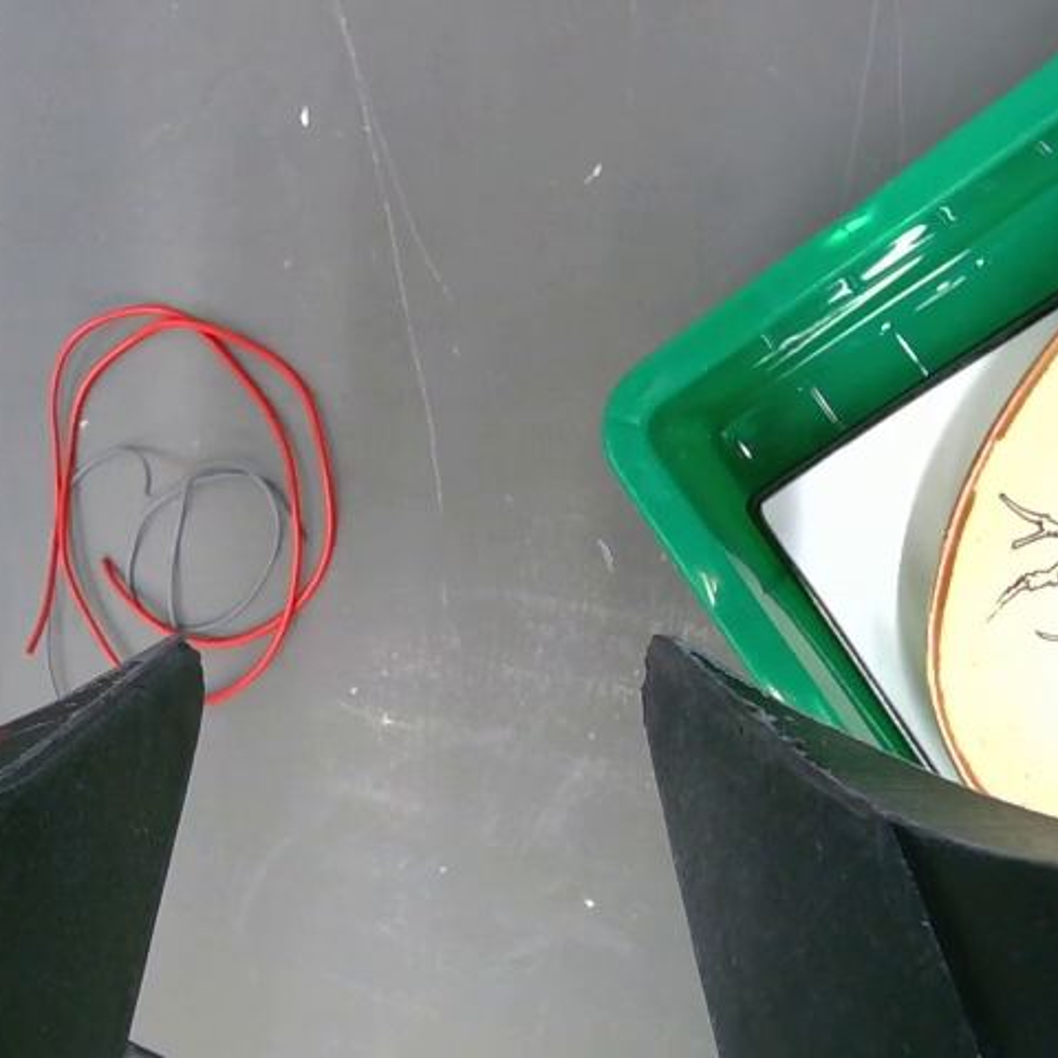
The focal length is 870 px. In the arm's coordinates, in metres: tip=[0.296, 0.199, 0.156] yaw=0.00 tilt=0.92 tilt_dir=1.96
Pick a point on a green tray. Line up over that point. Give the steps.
Green tray: pixel (1028, 203)
Going straight down, the gripper lands at: (627, 581)
Error right in the image ≈ 0.105 m
Error up in the image ≈ 0.103 m
Image right, in the arm's axes = (cos(yaw), sin(yaw)) = (cos(0.00), sin(0.00)) = (1.000, 0.000)
Image up, in the arm's axes = (-sin(yaw), cos(yaw)) = (0.000, 1.000)
Move = error right × image right + error up × image up = 0.105 × (1.000, 0.000) + 0.103 × (0.000, 1.000) = (0.105, 0.103) m
Target = tip + move = (0.296, 0.199) + (0.105, 0.103) = (0.401, 0.302) m
Length of the move = √(0.105² + 0.103²) = 0.147 m
Lined up before the move (within 0.02 m)? 0.147 ≥ 0.02, so no
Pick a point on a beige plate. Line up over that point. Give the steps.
Beige plate: pixel (1039, 627)
Going straight down, the gripper lands at: (627, 581)
Error right in the image ≈ 0.108 m
Error up in the image ≈ -0.003 m
Image right, in the arm's axes = (cos(yaw), sin(yaw)) = (cos(0.00), sin(0.00)) = (1.000, 0.000)
Image up, in the arm's axes = (-sin(yaw), cos(yaw)) = (0.000, 1.000)
Move = error right × image right + error up × image up = 0.108 × (1.000, 0.000) + (-0.003) × (0.000, 1.000) = (0.108, -0.003) m
Target = tip + move = (0.296, 0.199) + (0.108, -0.003) = (0.404, 0.196) m
Length of the move = √(0.108² + (-0.003)²) = 0.108 m
Lined up before the move (within 0.02 m)? 0.108 ≥ 0.02, so no
